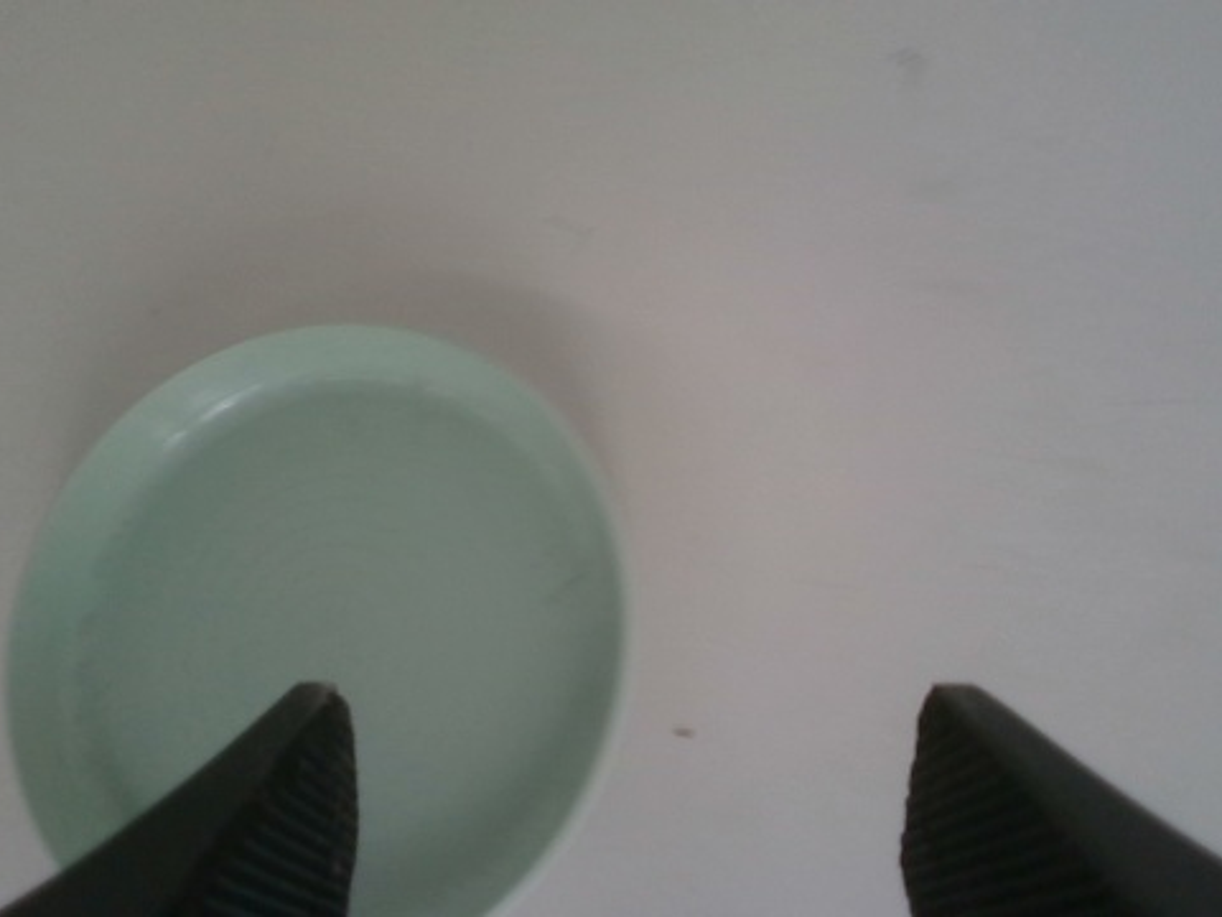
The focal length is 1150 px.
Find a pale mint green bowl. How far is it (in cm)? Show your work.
Pixel: (329, 523)
Edge pixels: (31, 560), (622, 667)
Apparent span = √((622 - 31)² + (667 - 560)²) = 601 px
Actual span ≈ 17.3 cm
Distance = focal length · actual span / apparent span = 1150 · 17.3 / 601 = 33.1 cm
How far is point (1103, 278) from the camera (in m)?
0.323
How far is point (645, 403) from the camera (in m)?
0.344
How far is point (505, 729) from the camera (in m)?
0.330
